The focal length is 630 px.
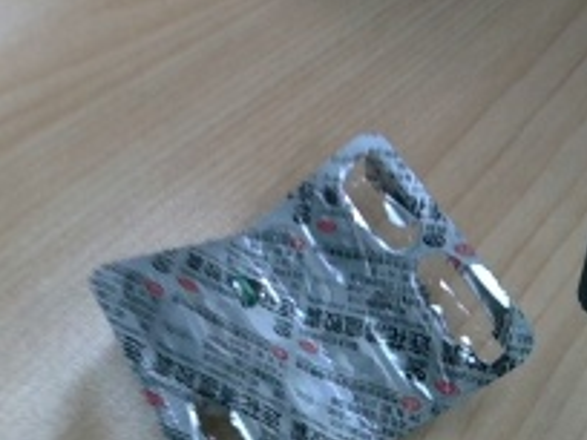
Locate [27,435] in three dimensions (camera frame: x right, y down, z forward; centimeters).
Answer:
(-5.8, 4.7, 13.2)

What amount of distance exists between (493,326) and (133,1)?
0.457 feet

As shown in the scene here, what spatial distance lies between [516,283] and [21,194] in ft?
0.417

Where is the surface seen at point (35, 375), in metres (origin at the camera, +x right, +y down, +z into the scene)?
(-0.058, 0.035, 0.137)

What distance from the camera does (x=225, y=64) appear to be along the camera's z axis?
181mm

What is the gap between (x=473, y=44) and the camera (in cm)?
19.4

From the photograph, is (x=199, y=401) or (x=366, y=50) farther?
(x=366, y=50)

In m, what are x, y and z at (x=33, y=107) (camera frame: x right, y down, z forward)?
(-0.073, -0.031, 0.167)

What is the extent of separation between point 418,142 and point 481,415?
7.2 centimetres

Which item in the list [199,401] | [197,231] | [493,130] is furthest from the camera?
[493,130]

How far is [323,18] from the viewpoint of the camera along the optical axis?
19.3cm

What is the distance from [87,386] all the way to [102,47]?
0.098 meters

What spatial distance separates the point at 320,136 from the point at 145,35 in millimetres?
62

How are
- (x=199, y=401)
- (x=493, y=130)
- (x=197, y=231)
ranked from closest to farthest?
1. (x=199, y=401)
2. (x=197, y=231)
3. (x=493, y=130)

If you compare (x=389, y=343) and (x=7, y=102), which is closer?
(x=389, y=343)

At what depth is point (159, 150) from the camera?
16.6 centimetres

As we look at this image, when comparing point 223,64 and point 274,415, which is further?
point 223,64

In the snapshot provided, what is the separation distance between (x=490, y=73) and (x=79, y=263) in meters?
0.130

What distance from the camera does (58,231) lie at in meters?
0.152

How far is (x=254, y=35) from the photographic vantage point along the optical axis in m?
0.187

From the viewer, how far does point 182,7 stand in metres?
0.189

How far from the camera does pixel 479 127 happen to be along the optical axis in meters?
0.181

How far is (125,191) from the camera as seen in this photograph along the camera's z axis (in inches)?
6.27
